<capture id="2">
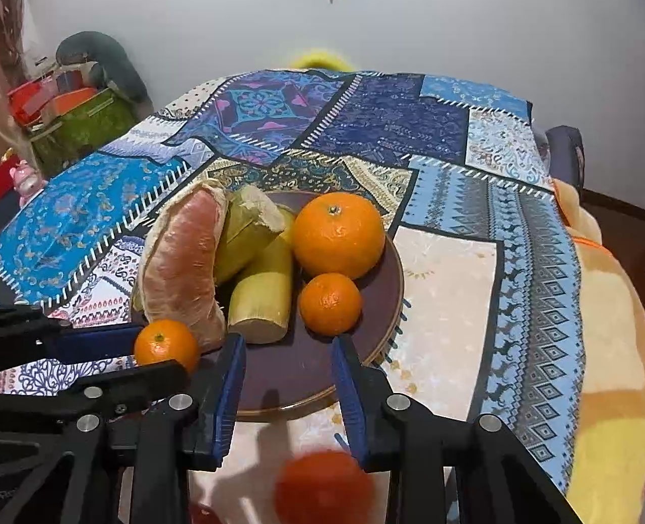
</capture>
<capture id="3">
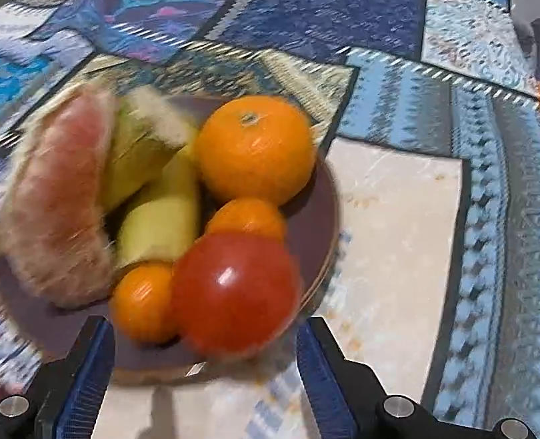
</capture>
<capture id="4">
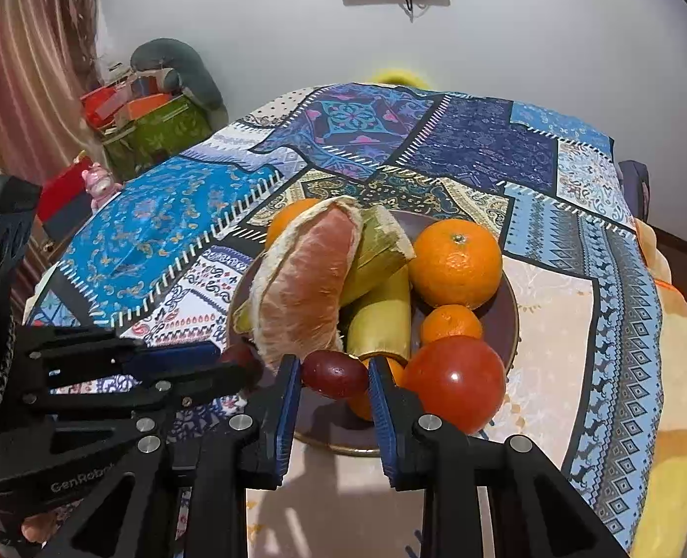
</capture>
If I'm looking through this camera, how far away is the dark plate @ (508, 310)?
175 millimetres
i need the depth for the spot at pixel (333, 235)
136 millimetres
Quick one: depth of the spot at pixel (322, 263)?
138 millimetres
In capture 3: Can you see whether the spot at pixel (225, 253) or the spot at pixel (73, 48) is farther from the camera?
the spot at pixel (73, 48)
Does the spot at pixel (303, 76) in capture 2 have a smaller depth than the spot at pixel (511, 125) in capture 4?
no
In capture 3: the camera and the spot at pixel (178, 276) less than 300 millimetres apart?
yes
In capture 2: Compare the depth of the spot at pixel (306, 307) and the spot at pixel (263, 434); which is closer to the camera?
the spot at pixel (263, 434)
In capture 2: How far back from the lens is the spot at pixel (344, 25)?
953 millimetres
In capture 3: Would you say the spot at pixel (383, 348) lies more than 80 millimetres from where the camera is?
yes
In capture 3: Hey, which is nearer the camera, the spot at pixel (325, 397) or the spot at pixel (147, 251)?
the spot at pixel (325, 397)
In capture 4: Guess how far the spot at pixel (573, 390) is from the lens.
147 millimetres
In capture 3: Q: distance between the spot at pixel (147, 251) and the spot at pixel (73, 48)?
272 millimetres
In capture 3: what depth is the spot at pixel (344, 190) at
238 millimetres
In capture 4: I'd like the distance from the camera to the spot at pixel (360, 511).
121 millimetres
